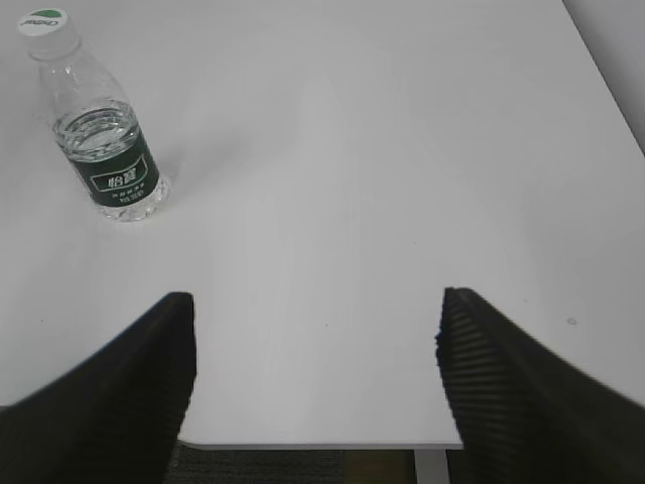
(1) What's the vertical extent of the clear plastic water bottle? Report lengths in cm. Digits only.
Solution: 16.8
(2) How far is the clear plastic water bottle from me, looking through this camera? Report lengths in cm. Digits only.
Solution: 35.4
